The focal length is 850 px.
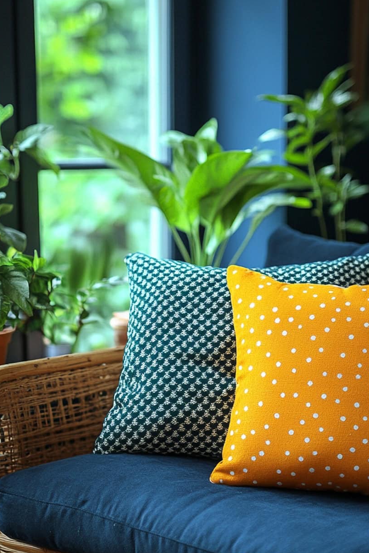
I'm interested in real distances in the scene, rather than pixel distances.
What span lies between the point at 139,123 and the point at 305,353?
1.23 metres

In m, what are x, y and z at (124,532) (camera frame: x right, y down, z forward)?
(-0.10, 0.42, 1.41)

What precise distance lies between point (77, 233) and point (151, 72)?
0.56m

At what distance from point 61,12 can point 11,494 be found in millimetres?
1288

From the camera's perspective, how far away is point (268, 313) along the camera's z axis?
155cm

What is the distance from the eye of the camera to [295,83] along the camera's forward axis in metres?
2.38

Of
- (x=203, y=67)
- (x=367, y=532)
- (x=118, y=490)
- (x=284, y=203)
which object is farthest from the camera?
(x=203, y=67)

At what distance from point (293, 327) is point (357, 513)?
337 mm

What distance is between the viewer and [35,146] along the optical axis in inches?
76.9

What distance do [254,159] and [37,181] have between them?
56 cm

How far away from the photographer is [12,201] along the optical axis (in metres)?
2.17

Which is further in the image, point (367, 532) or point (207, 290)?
point (207, 290)

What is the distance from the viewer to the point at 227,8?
2483 mm

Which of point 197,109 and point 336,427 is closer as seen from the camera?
point 336,427

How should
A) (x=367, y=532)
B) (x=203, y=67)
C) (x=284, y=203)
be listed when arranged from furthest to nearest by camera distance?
(x=203, y=67) → (x=284, y=203) → (x=367, y=532)

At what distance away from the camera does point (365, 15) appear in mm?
2560

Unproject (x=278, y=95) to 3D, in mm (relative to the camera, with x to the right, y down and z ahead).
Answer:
(263, -505, 2362)

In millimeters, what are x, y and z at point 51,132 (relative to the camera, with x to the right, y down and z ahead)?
(-340, -369, 2188)

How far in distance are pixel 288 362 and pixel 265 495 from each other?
0.23 m

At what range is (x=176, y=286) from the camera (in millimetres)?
1722

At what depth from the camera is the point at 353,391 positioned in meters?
1.42

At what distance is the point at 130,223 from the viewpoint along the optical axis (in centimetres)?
247

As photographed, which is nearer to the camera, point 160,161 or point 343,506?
point 343,506
